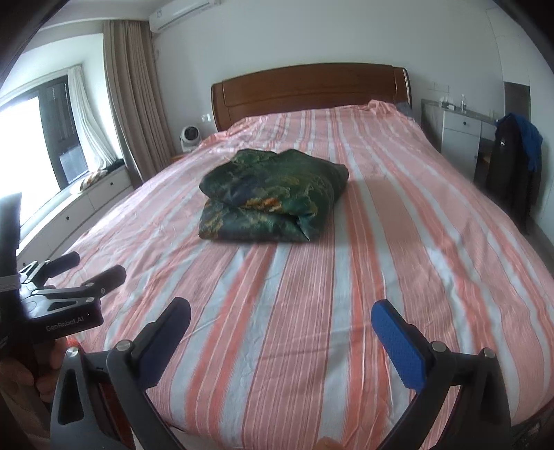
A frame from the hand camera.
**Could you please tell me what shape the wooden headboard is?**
Wide rectangle with rounded corners

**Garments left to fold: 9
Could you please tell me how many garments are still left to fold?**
There are 9 garments left to fold.

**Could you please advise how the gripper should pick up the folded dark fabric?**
Please pinch a thick folded part of the fabric gently and lift it slowly so that it doesn't unfold.

**Compute the depth of the spot at pixel (342, 74) in camera coordinates.**
The spot at pixel (342, 74) sits 1314mm from the camera.

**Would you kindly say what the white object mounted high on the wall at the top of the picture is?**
It appears to be a wall-mounted air conditioning unit.

